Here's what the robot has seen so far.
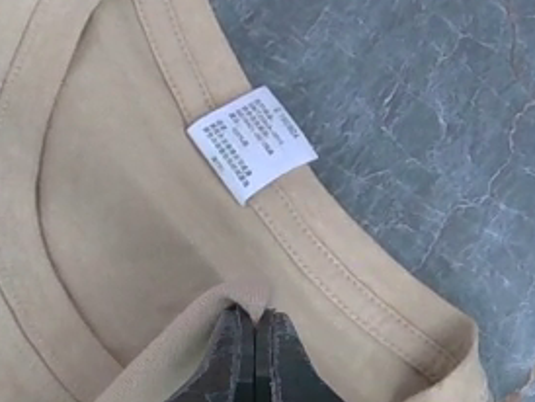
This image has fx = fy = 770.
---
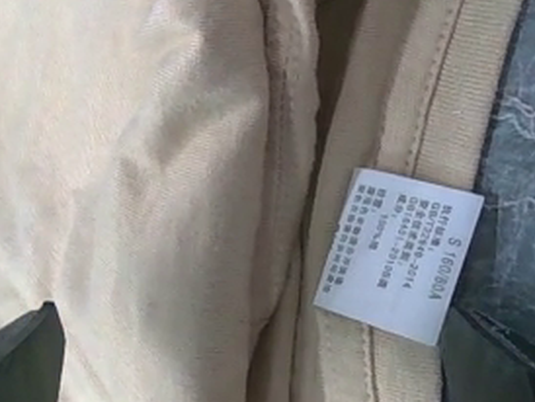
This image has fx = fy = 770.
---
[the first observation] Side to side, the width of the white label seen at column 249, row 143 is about 0.030 meters.
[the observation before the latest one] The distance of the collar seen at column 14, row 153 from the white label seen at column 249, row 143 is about 0.073 meters.
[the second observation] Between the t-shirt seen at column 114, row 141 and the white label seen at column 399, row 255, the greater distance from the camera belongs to the t-shirt.
